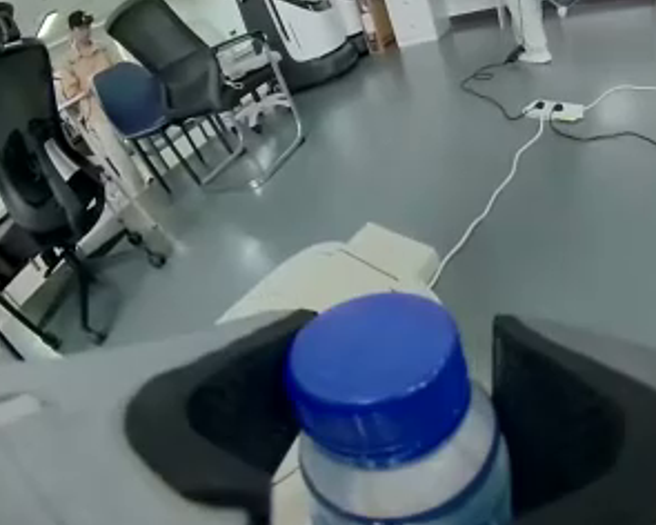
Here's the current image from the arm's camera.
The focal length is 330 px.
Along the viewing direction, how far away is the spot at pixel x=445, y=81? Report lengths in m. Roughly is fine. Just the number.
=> 1.7
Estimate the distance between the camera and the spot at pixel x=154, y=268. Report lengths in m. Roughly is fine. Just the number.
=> 1.5
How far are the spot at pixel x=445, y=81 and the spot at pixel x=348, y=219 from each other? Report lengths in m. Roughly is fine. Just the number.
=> 1.2
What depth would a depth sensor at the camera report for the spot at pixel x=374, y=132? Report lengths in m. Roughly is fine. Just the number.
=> 1.6
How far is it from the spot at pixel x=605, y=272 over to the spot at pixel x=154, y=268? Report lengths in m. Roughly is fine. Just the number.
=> 1.6
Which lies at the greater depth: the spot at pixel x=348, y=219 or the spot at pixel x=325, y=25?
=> spot at pixel x=325, y=25
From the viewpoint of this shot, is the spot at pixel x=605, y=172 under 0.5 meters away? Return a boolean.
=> False
